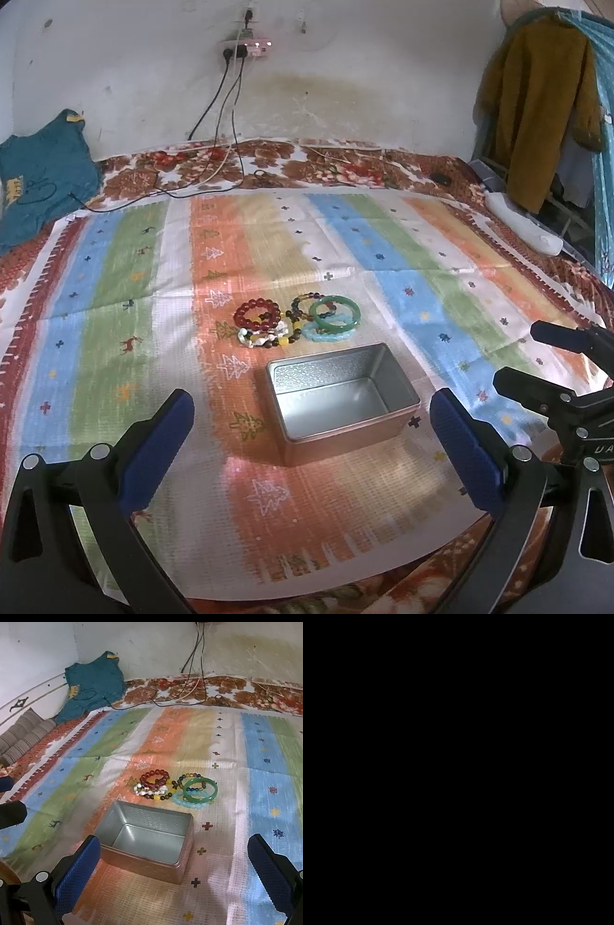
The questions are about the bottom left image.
Operator: Is pixel 151,742 less than 30cm away from where the picture was taken? Return JSON.
Robot: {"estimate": false}
Operator: Depth estimate for pixel 203,862, please. (Unit: centimetres) Round it. Return JSON.
Robot: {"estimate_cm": 26}
Operator: If I'm looking through this camera, how far away is pixel 117,852 (centimetres)? Round it. Return JSON.
Robot: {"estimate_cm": 24}
Operator: what depth is pixel 168,820 at
(Unit: centimetres) Round it. Return JSON.
Robot: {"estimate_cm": 30}
